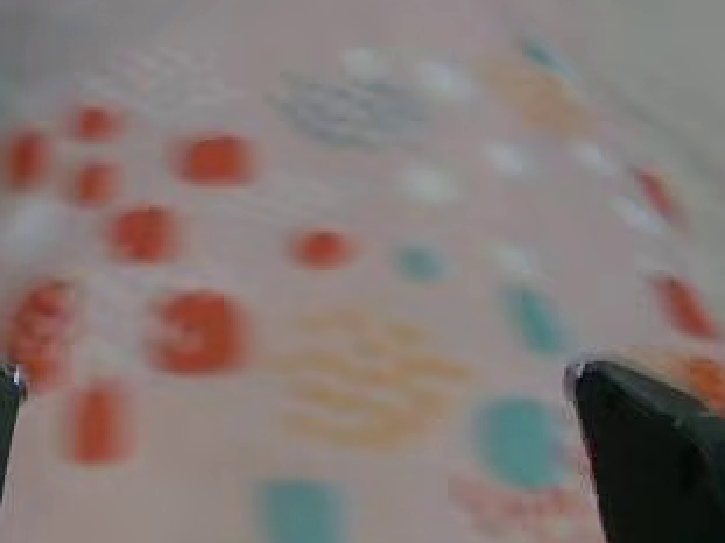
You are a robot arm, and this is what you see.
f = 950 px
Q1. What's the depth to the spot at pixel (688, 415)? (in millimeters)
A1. The z-distance from the camera to the spot at pixel (688, 415) is 98 millimeters.

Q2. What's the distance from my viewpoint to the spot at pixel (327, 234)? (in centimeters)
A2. The distance between the lens and the spot at pixel (327, 234) is 35 centimeters.

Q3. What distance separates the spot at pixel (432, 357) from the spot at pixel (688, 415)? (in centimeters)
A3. The 3D distance between the spot at pixel (432, 357) and the spot at pixel (688, 415) comes to 22 centimeters.

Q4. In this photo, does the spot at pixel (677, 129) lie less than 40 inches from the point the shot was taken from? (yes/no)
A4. yes

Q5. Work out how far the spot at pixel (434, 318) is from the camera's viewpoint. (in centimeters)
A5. In this image, the depth of the spot at pixel (434, 318) is roughly 33 centimeters.

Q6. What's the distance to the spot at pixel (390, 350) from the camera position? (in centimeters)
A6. The spot at pixel (390, 350) appears at a camera distance of 32 centimeters.

